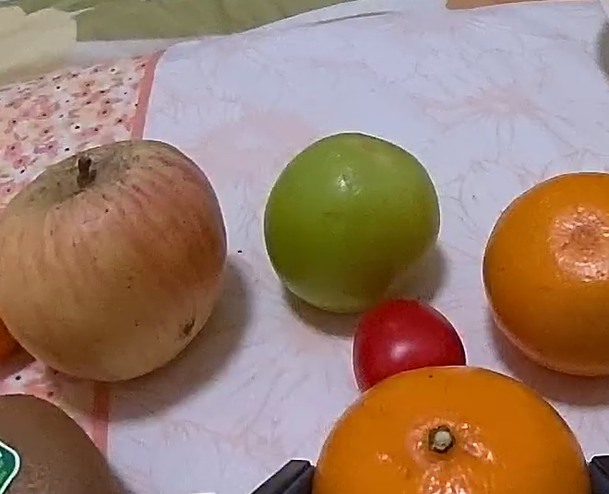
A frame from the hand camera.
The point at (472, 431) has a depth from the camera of 12.5 centimetres.
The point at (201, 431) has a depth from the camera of 19.4 centimetres.
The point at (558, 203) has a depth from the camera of 17.4 centimetres.
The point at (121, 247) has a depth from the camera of 17.3 centimetres.
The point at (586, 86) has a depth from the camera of 28.1 centimetres.
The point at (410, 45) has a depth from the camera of 32.1 centimetres.
